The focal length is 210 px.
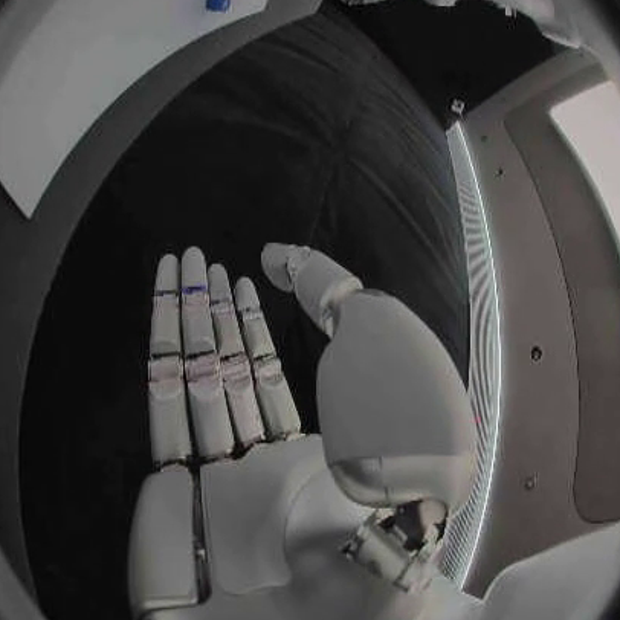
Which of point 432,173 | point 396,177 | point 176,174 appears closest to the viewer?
point 176,174

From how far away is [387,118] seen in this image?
1194 millimetres

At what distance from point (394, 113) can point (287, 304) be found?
1.621m

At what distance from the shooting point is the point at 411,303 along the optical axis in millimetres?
920

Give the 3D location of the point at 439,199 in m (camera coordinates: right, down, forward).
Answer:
(1.041, -0.720, 1.390)

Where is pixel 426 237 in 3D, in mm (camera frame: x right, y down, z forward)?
(724, -364, 1134)

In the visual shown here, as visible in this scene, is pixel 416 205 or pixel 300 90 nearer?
pixel 300 90

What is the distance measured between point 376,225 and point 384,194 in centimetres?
20.2

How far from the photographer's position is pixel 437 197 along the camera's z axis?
54.36 inches

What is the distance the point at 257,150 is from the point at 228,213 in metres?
0.231

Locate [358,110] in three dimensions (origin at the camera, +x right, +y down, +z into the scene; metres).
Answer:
(0.290, -0.949, 0.994)

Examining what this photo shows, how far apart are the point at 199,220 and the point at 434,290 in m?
1.182

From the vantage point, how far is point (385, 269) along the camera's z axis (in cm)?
85.5

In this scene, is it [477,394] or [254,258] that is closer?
[254,258]

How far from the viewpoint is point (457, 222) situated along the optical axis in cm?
155.8

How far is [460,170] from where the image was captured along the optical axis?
1797mm

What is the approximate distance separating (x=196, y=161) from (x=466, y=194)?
7.767ft

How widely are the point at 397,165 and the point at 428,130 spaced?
1248mm

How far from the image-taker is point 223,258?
499 mm

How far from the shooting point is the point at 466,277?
144.5 cm

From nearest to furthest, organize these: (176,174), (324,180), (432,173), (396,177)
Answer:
(176,174) < (324,180) < (396,177) < (432,173)

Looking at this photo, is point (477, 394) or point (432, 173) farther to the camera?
point (432, 173)

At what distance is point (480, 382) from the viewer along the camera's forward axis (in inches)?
43.37
